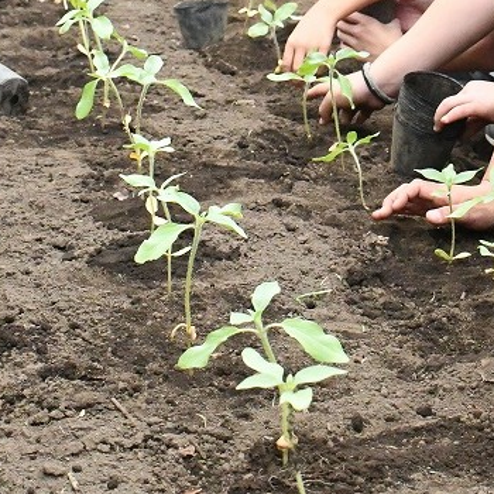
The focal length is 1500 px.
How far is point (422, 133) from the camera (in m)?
3.213
